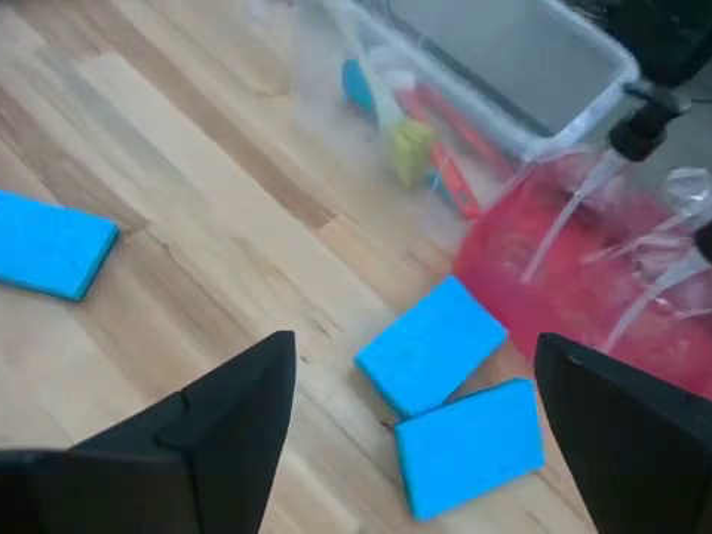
how far away is the red brush at x=454, y=180 from the camera in this shot
A rough figure will do. Write numbers in words.
=> Thirty-eight centimetres.
Report the depth value at the paired sponges at x=432, y=349. A rough figure will do. Write numbers in words.
=> Thirty-four centimetres.
Looking at this photo, what's the depth of pixel x=122, y=267? A rough figure will do. Write numbers in words.
=> Thirty-five centimetres.
Estimate how far from the lens pixel x=422, y=146 is. A rough figure will do. Write numbers in words.
=> Thirty-eight centimetres.
Camera distance of pixel x=193, y=260? A rough figure will do. Write numbers in words.
=> Thirty-seven centimetres.
Could you estimate how far pixel x=644, y=152 is from the camera? A rough figure will do. Write numbers in words.
=> Thirty centimetres.
Which is closest to the camera between pixel x=254, y=334 and pixel x=678, y=241?
=> Pixel x=678, y=241.
Say the depth of pixel x=654, y=106. A rough figure will do. Write numbers in words.
=> Twenty-eight centimetres.
